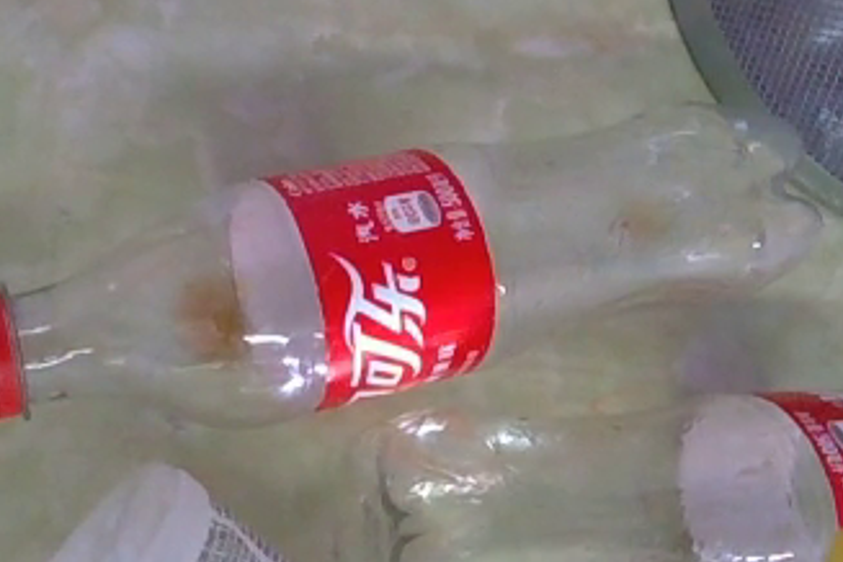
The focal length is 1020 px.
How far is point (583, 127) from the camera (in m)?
0.335
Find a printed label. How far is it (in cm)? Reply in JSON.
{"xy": [387, 222], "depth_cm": 23.9}
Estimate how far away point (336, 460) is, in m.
0.281
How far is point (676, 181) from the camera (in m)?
0.277
